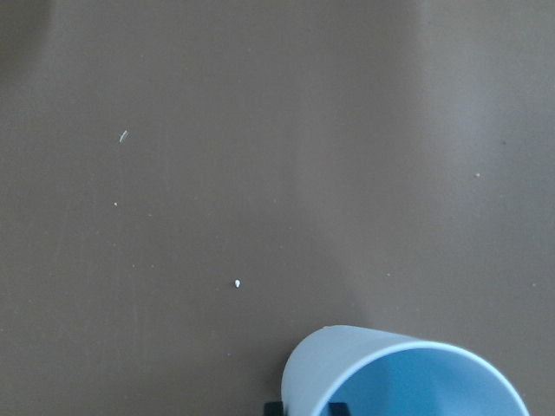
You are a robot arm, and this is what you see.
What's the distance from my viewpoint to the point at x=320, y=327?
I'd say 205 mm.
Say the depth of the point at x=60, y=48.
Around 224 mm.
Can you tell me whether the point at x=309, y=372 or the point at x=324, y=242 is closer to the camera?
The point at x=309, y=372 is nearer the lens.
